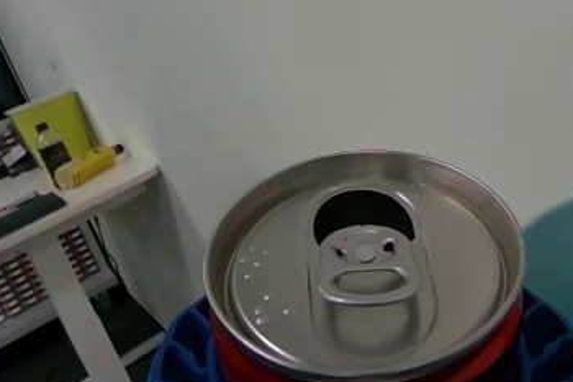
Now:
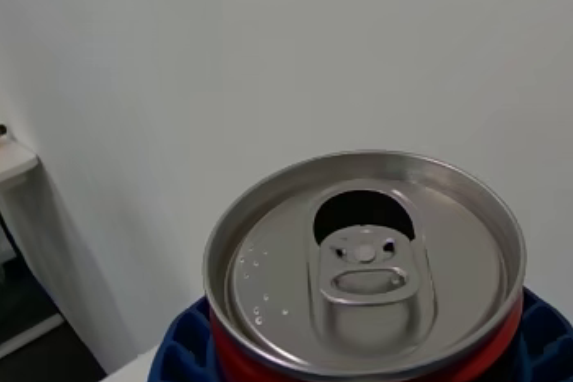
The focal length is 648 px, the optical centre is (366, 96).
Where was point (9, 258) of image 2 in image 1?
[112, 284]
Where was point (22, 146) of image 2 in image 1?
[140, 160]
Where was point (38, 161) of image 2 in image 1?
[158, 170]
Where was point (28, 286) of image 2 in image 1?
[131, 308]
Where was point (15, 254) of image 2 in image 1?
[117, 280]
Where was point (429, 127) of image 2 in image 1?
[553, 21]
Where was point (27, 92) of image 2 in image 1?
[153, 104]
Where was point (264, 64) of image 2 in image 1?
[409, 9]
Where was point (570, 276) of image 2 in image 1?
out of view
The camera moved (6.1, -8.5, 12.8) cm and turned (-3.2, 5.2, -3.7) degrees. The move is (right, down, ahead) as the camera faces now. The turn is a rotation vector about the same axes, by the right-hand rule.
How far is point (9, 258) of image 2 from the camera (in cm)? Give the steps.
In image 1: (112, 284)
Lens distortion: too large to triangulate
Estimated depth ≈ 299.5 cm
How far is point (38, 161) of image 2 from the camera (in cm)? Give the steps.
In image 1: (158, 170)
Lens distortion: small
Without the rotation = (158, 170) rotated by (3.2, -5.2, 3.7) degrees = (89, 120)
Parallax in x = 89 - 38 = 51 px
Pixels from centre = 89 - 366 = -277 px
Depth = (focal length · move right - pixels from centre · move ahead) / parallax = (648 · 6.1 - (-277) · 12.8) / 51 = (3952.8 - (-3545.6)) / 51 = 7498.4 / 51 = 147.0 cm
